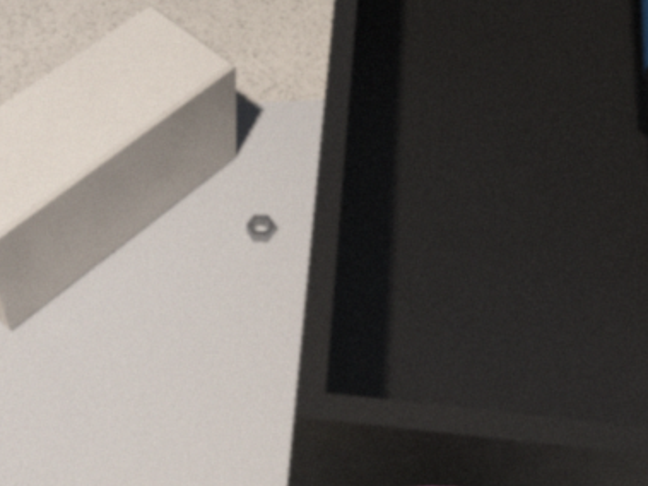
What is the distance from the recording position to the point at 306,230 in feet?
1.454

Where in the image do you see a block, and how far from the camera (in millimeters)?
[76, 163], 386 millimeters

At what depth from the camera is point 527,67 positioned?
1.632ft

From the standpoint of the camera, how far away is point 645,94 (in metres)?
0.492

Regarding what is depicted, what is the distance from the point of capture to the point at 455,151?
0.467m
